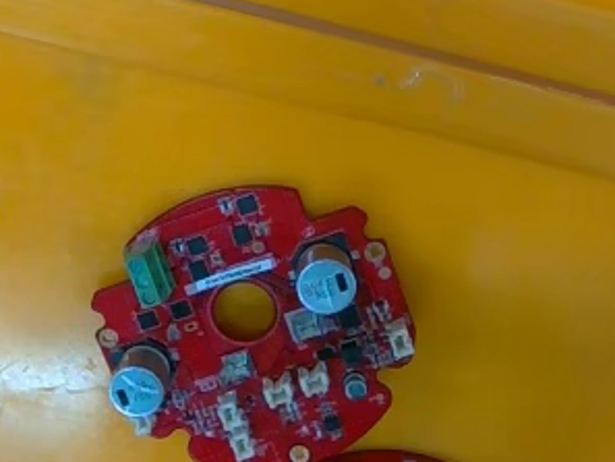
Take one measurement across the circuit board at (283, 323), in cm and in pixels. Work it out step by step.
Real size ≈ 9.2 cm
Edges: (109, 362), (402, 297)
Apparent size = √((402 - 109)² + (362 - 297)²) = 300 px
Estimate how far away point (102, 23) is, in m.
0.156
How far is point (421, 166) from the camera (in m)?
0.232
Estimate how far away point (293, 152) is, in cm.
23.2
